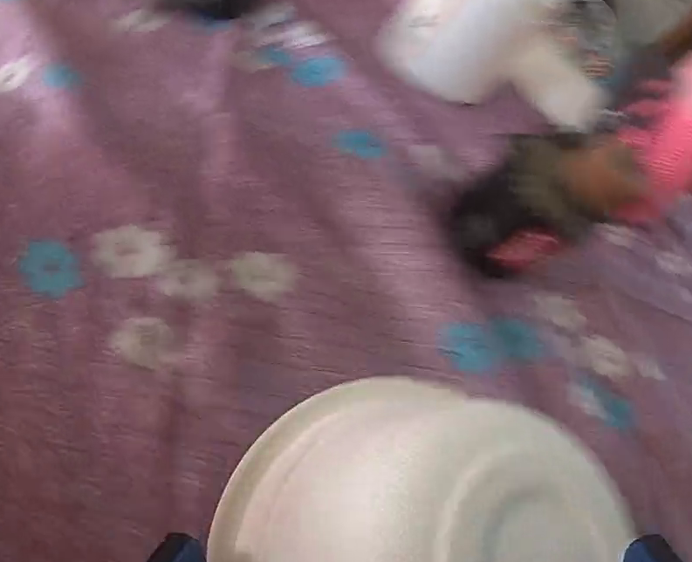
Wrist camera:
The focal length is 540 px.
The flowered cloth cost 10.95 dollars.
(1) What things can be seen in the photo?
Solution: There is a flowered purplish cloth, a round cream-colored object, a white object, a dark blurry object and something bright pink.
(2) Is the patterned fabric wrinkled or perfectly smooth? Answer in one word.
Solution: Wrinkled
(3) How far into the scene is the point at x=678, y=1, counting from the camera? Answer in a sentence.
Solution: The camera is 1.389 metres from the point at x=678, y=1.
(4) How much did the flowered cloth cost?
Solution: The flowered cloth cost 10.95 dollars.
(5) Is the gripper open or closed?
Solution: It looks open.
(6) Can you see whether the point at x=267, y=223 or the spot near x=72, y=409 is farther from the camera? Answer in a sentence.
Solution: I think the point at x=267, y=223.
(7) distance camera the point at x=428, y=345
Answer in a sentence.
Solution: That's 0.216 metres.
